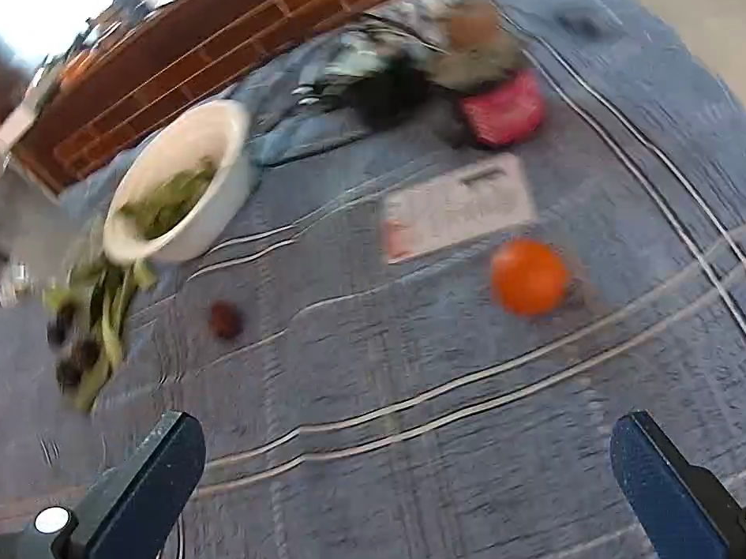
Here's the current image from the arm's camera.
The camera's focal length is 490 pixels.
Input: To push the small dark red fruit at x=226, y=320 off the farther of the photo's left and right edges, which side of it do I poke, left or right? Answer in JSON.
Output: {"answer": "left"}
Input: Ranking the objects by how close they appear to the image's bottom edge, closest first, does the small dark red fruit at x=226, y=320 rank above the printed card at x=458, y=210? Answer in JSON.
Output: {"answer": "yes"}
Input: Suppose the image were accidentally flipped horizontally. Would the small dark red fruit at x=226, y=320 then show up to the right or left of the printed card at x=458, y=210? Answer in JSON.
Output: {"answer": "right"}
